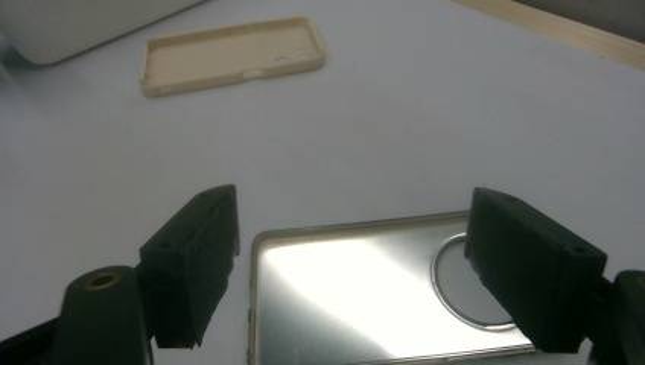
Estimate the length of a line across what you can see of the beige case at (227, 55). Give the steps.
Physical size ≈ 17.0 cm
Edges: (143, 70), (320, 40)
Size in pixels = √((320 − 143)² + (70 − 40)²) = 180 px
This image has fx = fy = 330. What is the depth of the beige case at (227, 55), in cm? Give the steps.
Depth = focal length × physical size / size in pixels = 330 × 17.0 / 180 = 31.2 cm
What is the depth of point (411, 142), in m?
0.253
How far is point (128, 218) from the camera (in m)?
0.218
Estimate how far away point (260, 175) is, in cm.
23.7
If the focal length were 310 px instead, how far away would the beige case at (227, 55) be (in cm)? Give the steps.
Depth = focal length × physical size / size in pixels = 310 × 17.0 / 180 = 29.3 cm
